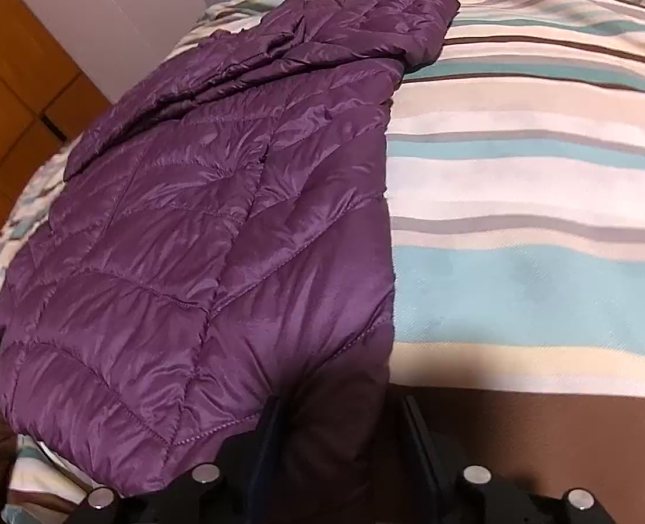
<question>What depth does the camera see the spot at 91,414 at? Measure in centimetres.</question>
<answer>14.5 centimetres</answer>
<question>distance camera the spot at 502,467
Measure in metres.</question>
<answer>0.086 metres</answer>
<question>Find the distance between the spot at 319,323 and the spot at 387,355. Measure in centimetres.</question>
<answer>3.0 centimetres</answer>
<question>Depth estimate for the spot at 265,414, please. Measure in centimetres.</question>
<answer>10.3 centimetres</answer>
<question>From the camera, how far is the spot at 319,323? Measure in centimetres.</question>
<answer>13.8 centimetres</answer>
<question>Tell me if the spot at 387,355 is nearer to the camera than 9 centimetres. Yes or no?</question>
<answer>No</answer>
